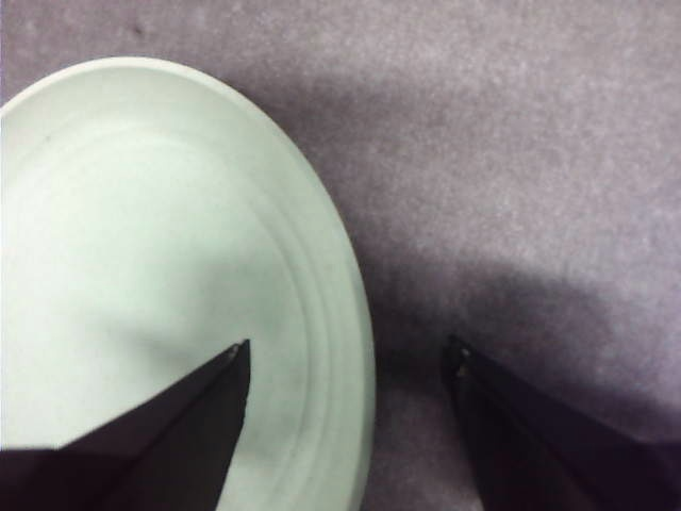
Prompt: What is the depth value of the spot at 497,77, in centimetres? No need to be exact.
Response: Approximately 14 cm.

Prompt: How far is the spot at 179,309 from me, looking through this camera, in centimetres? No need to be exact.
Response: Estimated at 16 cm.

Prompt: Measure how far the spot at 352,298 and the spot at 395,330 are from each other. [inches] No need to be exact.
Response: ~1 in

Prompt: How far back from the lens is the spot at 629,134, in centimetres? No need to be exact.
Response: Approximately 12 cm.

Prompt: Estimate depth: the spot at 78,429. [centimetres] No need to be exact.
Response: About 18 cm from the camera.

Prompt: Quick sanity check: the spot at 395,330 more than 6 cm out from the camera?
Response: yes

